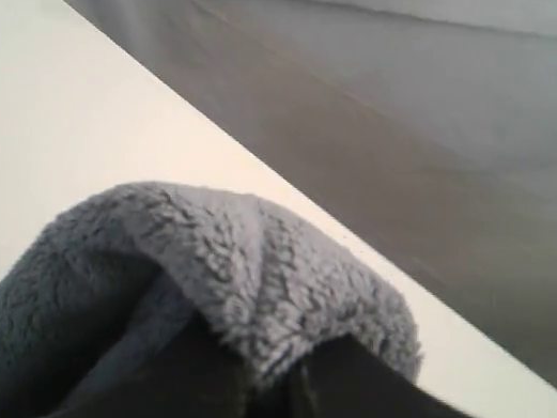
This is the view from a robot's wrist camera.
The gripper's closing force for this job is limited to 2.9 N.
<question>What depth does the camera see the spot at pixel (x=22, y=14) at, in millimetres? Number only.</question>
<answer>516</answer>
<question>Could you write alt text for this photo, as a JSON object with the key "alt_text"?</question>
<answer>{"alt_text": "A close-up of a fluffy grey cloth bunched up over a white surface, with a plain grey-brown area behind it."}</answer>
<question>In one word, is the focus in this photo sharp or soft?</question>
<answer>Soft</answer>
<question>Not the pixel distance, the real one: how far is the spot at pixel (x=22, y=14) from the spot at pixel (x=415, y=287), in millimetres? Number only.</question>
<answer>462</answer>
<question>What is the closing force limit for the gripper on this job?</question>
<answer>The gripper's closing force is limited to 2.9 N.</answer>
<question>For this image, determine the depth of the towel at (x=236, y=280). (in millimetres) Number only.</question>
<answer>85</answer>
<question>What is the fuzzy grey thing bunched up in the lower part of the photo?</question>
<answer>A fluffy cloth, like a towel</answer>
